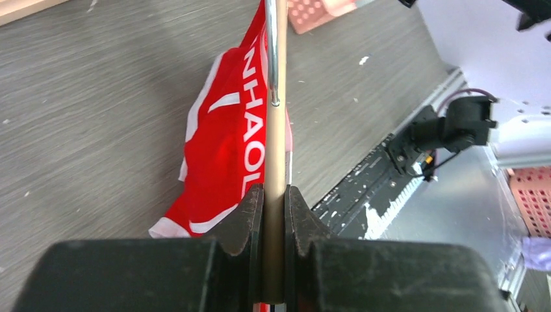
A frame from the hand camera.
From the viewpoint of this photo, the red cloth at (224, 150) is 23 cm away.
